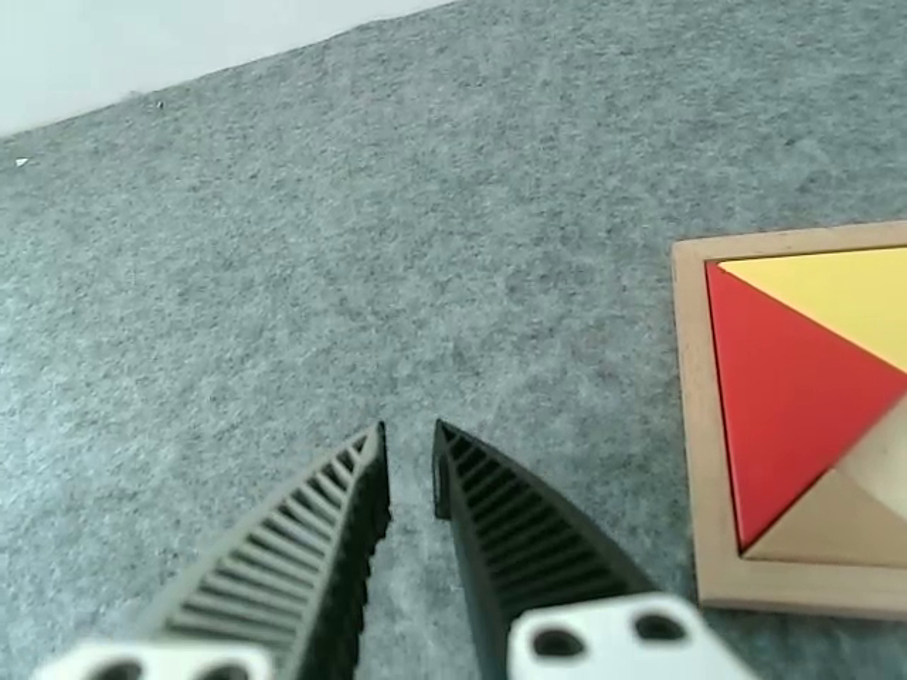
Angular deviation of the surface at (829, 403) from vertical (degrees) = 89°
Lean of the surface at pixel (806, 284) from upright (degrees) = 89°
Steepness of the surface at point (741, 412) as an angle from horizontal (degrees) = 2°
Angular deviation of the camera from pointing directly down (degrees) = 40°
